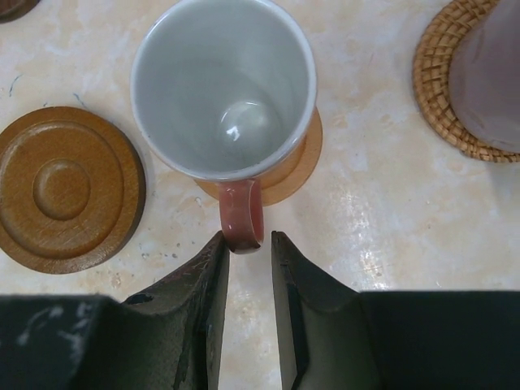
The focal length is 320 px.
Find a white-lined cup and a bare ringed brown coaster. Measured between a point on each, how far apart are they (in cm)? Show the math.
White-lined cup: at (223, 89), depth ≈ 16.3 cm
Bare ringed brown coaster: at (61, 191), depth ≈ 20.9 cm
Gap across the image ≈ 12.4 cm
Depth gap = 20.9 − 16.3 = 4.6 cm
Total distance = √(gap across the image² + depth gap²) = √(12.4² + 4.6²) = 13.2 cm
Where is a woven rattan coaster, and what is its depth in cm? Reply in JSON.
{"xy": [435, 73], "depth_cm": 19.1}
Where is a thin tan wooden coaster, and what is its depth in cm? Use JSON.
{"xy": [296, 166], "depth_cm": 19.6}
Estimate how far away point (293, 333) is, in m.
0.079
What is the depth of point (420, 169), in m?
0.196
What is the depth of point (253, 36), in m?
0.124
